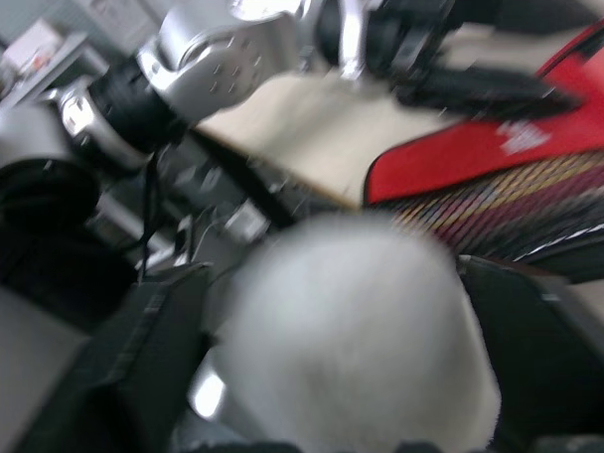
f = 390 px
**Question:** How far does the camera sit from the point at (320, 394) (cm)? Answer in a sentence.
**Answer:** I'd estimate 8.8 centimeters.

**Question:** Please tell me whether the point at (7, 138) or the point at (573, 408) is farther from the camera. Answer in a sentence.
**Answer:** That's the point at (7, 138).

**Question:** Please estimate how far the point at (204, 40) lies from the point at (7, 138). Use cm. Tell me briefly.
**Answer:** roughly 13.4 centimeters

**Question:** Give me the range from the camera to the point at (472, 209). Use cm. Tell me briefly.
**Answer:** Maybe 18.1 centimeters.

